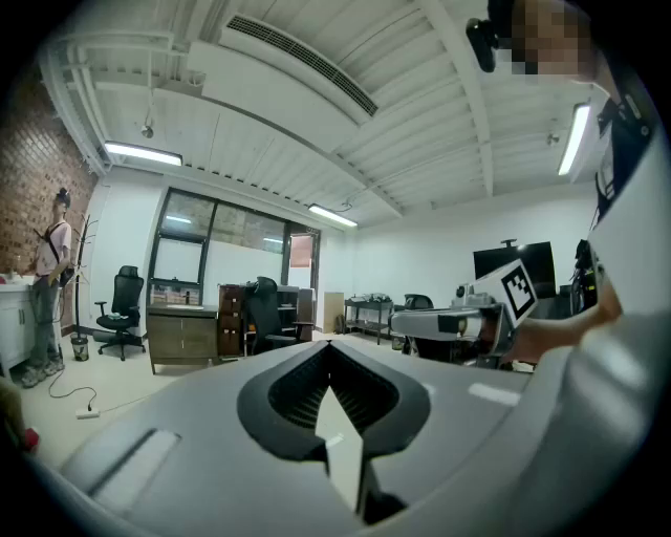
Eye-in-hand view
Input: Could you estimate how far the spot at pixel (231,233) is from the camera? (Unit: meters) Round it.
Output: 2.79
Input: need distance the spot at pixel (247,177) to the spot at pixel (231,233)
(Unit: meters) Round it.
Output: 1.11
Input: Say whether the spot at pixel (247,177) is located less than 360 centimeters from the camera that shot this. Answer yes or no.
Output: Yes.
